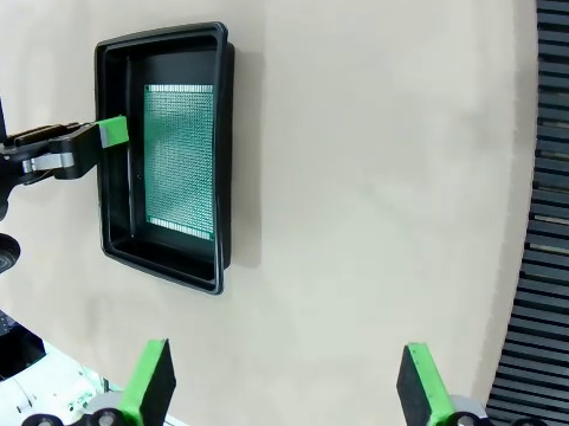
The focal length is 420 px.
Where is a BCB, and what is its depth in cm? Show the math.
Location: (180, 157)
Edges: (178, 84), (178, 231)
Size in the image = 231 - 84 = 147 px
Actual size ~ 11.9 cm
Depth = focal length * actual size / size in the image = 420 * 11.9 / 147 = 34.0 cm
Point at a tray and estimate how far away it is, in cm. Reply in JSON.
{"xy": [165, 43], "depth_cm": 28.4}
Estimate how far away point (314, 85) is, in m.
0.253
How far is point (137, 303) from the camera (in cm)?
40.8
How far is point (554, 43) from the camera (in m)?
0.159
